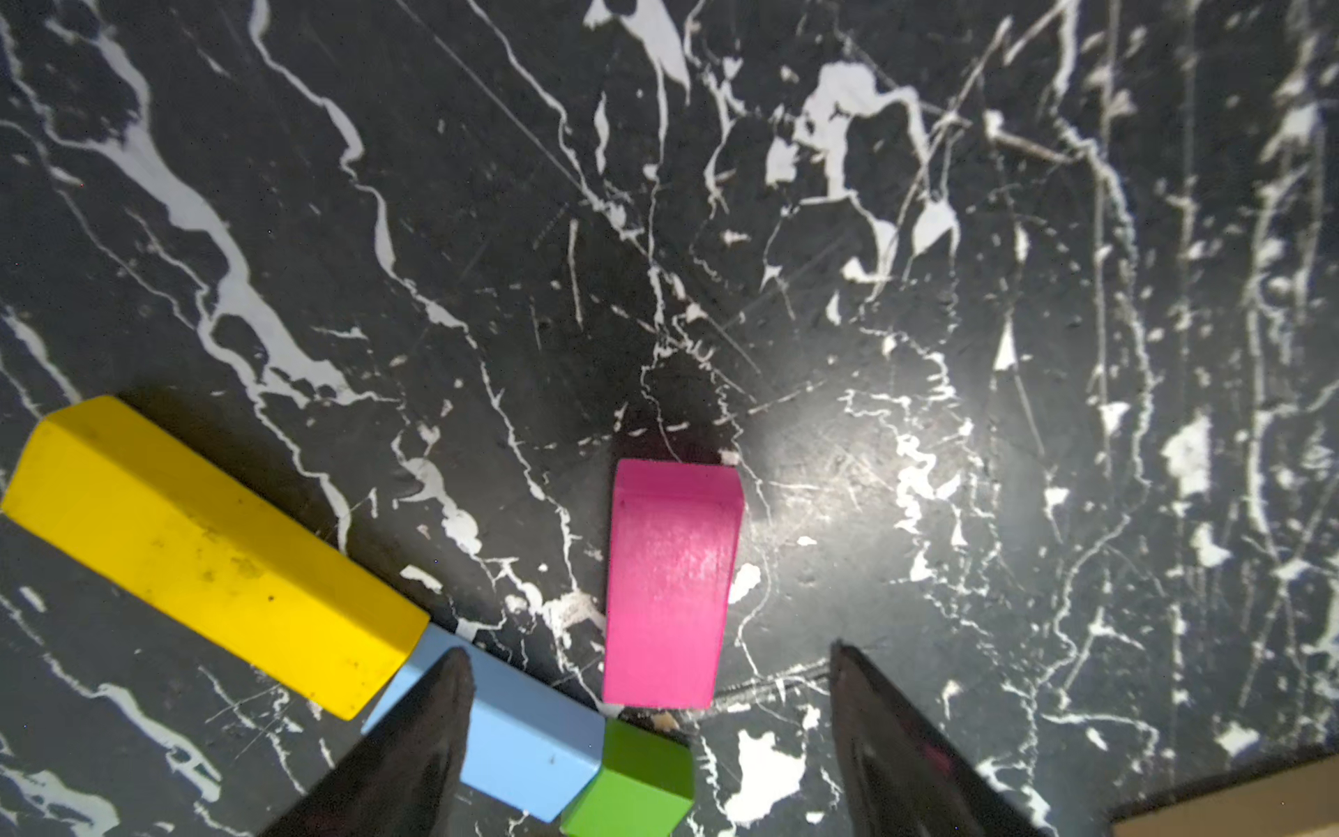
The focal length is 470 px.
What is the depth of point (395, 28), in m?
0.086
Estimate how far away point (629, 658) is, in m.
0.112
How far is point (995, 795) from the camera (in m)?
0.061
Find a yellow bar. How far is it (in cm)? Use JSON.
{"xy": [210, 552], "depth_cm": 10.7}
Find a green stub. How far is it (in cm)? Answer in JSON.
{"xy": [636, 782], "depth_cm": 13.2}
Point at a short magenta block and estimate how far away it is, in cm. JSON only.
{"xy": [671, 580], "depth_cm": 10.3}
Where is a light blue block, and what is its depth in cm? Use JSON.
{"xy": [528, 748], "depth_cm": 12.7}
